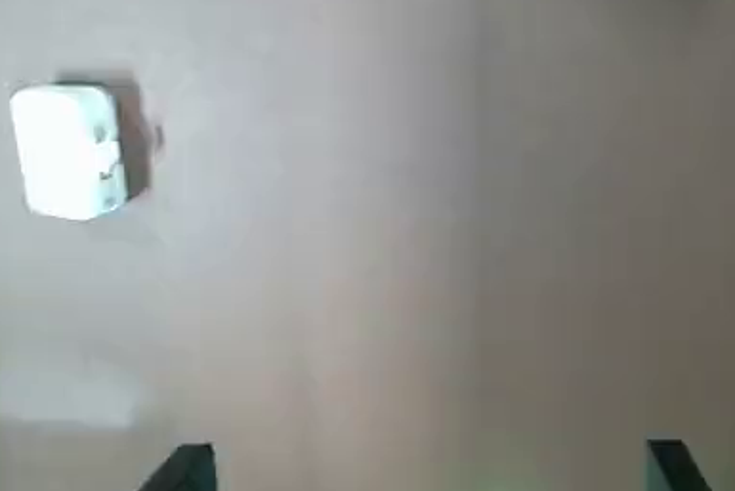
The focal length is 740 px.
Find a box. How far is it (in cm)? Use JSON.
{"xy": [69, 149], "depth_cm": 60.7}
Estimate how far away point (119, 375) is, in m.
0.725
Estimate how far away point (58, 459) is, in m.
0.771
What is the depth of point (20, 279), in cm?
70.9
